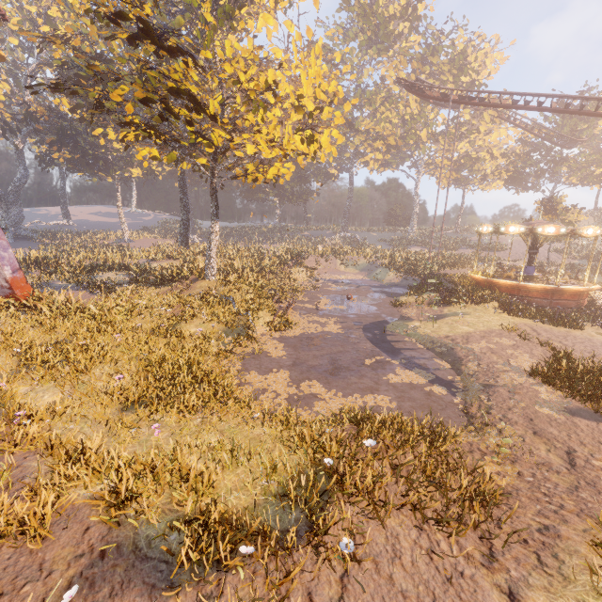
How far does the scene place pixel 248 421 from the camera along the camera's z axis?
23.2 ft

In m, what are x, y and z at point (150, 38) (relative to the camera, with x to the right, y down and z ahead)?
(-4.93, -8.63, 9.88)

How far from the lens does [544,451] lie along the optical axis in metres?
6.20

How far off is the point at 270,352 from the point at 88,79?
1160 inches

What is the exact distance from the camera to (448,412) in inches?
322

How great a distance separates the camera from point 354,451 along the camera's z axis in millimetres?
5172

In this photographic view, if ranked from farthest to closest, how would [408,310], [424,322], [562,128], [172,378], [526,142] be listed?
[526,142] → [562,128] → [408,310] → [424,322] → [172,378]

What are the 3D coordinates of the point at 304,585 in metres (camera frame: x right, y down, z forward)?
(0.04, 3.39, 3.59)

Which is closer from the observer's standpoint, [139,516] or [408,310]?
[139,516]

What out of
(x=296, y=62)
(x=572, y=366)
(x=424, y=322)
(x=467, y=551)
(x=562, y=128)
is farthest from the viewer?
(x=562, y=128)

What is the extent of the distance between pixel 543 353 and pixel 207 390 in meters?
12.1

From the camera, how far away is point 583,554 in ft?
13.2

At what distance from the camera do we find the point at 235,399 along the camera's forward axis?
7.79 meters

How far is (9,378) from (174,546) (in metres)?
7.70

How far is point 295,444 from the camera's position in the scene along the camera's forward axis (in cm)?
561

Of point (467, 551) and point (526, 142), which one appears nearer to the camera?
point (467, 551)

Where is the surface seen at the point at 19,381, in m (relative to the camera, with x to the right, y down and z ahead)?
(-7.96, 2.27, 8.50)

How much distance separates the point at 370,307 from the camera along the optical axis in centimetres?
1948

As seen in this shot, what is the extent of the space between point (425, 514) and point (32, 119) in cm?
5304

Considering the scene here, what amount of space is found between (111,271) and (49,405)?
2100 centimetres

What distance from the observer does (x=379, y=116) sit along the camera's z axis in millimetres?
46719

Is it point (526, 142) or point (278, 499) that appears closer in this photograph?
point (278, 499)

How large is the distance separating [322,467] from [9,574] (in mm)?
4028
